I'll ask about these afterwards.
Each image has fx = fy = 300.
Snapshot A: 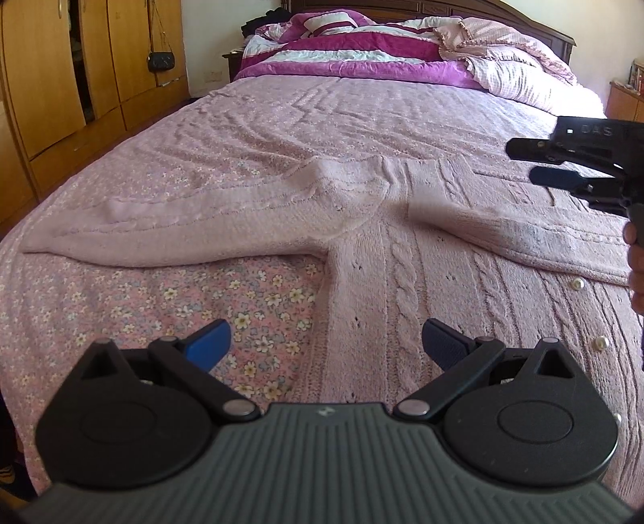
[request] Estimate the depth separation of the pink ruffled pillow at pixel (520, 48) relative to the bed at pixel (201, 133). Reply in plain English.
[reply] It's 0.415 m farther away.
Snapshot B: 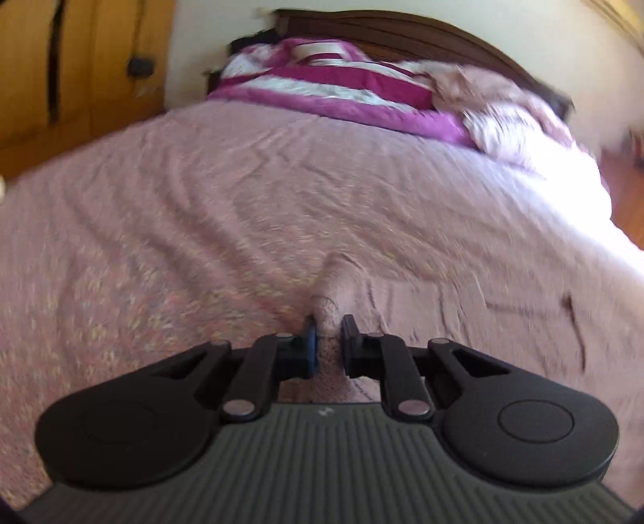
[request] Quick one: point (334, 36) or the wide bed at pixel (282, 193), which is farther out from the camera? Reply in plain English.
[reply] I'd go with point (334, 36).
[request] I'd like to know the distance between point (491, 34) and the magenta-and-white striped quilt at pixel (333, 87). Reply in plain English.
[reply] Around 1.233 m.
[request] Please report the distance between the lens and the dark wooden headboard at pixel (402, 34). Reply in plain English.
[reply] Approximately 1.435 m.
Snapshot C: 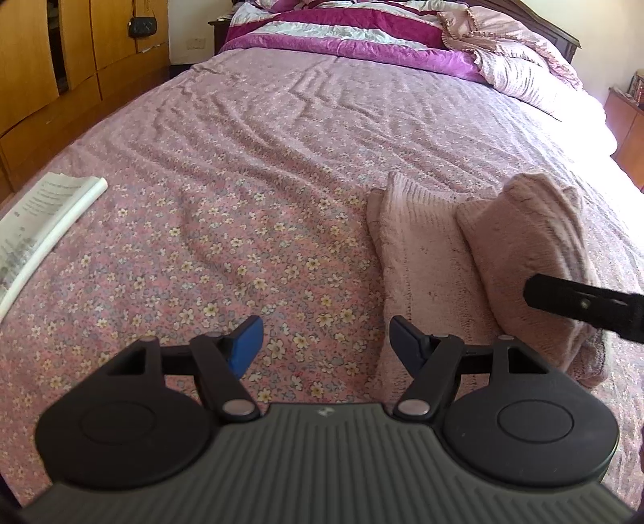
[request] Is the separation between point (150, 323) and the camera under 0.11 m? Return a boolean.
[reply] False
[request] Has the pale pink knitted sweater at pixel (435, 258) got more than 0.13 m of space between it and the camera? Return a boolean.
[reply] True
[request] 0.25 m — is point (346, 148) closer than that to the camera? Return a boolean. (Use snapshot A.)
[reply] False
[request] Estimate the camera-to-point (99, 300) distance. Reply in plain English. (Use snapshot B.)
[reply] Close to 0.170 m.
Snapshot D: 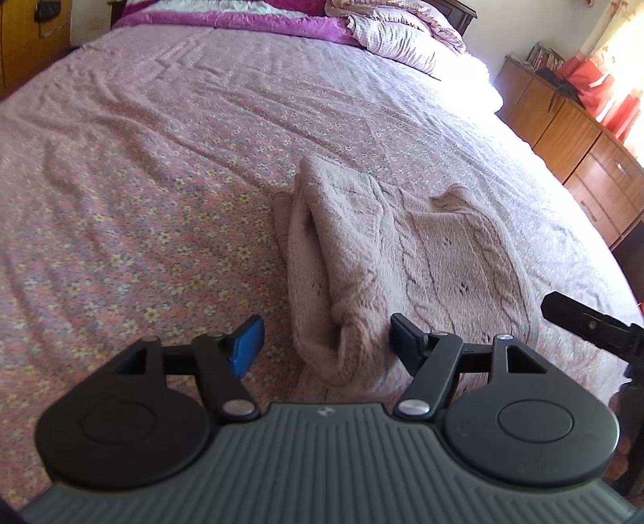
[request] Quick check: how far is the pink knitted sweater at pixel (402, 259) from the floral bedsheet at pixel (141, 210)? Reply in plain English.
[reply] Around 0.218 m, point to point.
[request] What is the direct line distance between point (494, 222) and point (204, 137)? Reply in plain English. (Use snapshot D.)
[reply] 0.327 m
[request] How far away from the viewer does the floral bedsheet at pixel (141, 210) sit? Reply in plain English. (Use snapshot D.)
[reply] Looks like 0.222 m.
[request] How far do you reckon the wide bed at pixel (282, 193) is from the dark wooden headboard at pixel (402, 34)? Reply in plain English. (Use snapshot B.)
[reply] It's about 1.703 m.
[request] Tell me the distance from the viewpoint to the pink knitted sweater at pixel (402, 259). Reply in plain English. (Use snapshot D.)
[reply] The pink knitted sweater at pixel (402, 259) sits about 0.208 m away.
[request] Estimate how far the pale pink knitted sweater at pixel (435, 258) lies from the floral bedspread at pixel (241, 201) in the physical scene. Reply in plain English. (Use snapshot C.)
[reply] Roughly 0.192 m.
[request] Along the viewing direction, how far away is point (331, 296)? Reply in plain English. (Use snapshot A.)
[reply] Estimated at 0.201 m.
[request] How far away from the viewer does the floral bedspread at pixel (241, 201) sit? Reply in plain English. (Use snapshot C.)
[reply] Roughly 0.291 m from the viewpoint.
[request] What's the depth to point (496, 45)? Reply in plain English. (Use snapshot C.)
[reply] Roughly 0.835 m.
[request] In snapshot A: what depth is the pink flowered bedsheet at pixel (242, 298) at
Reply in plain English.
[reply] The pink flowered bedsheet at pixel (242, 298) sits about 0.207 m away.
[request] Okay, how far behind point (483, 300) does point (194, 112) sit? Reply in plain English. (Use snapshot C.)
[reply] That's about 0.249 m.
